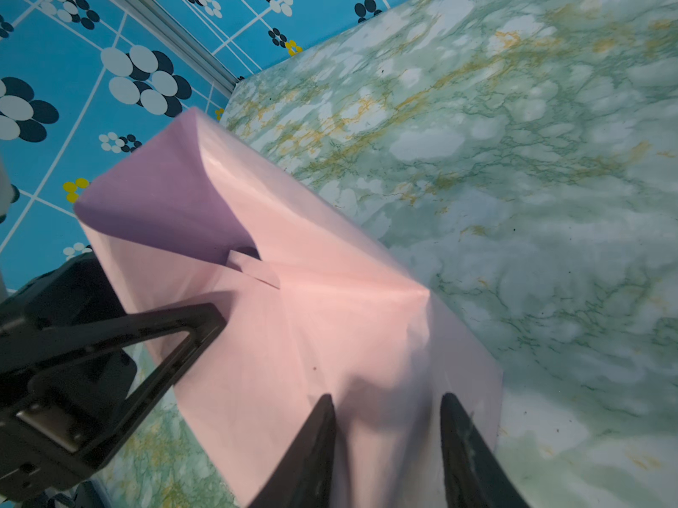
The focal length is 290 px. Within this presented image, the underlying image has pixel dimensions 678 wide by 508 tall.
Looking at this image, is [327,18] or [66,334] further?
[327,18]

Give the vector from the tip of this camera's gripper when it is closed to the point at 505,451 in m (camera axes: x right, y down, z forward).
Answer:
(0.086, 0.066, 0.067)

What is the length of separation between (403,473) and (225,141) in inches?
4.52

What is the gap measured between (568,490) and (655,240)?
0.145m

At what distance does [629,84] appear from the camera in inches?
6.80

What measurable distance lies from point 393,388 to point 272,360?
0.077 metres

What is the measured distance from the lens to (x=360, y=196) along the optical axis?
0.315 metres

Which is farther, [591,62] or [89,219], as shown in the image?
[591,62]

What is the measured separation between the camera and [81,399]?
149 mm

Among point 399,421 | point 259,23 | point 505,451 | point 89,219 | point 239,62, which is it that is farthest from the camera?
point 239,62

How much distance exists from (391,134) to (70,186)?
613mm

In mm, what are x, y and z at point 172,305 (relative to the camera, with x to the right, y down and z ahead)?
(-84, 25, 164)

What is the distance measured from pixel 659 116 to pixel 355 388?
10.01 inches

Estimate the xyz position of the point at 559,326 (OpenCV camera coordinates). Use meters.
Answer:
(0.141, 0.044, 0.160)

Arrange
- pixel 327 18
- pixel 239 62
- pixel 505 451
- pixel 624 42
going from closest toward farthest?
pixel 505 451 < pixel 624 42 < pixel 327 18 < pixel 239 62

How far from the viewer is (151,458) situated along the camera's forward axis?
397 millimetres

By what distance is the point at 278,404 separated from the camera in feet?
0.472

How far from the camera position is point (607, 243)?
0.510 feet

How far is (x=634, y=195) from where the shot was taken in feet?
0.503

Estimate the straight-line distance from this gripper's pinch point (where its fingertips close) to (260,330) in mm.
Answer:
83

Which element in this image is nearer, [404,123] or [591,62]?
[591,62]

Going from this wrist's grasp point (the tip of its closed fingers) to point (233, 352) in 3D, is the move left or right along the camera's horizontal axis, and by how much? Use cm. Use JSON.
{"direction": "left", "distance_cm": 7.0}

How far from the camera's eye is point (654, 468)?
11.7 centimetres

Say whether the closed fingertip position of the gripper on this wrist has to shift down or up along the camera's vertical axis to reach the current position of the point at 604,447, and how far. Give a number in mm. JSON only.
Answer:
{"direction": "down", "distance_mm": 50}

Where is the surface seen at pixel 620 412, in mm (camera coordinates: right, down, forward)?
(152, 81, 131)

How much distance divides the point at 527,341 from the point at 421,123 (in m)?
0.227

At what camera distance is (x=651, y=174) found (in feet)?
0.492
